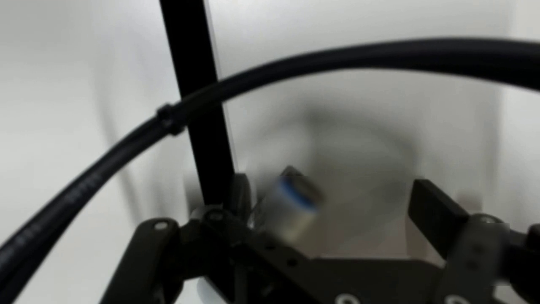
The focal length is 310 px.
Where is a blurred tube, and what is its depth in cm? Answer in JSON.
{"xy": [291, 207], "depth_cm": 16.5}
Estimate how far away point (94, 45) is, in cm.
14.0
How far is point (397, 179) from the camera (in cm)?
16.4
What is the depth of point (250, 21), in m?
0.139
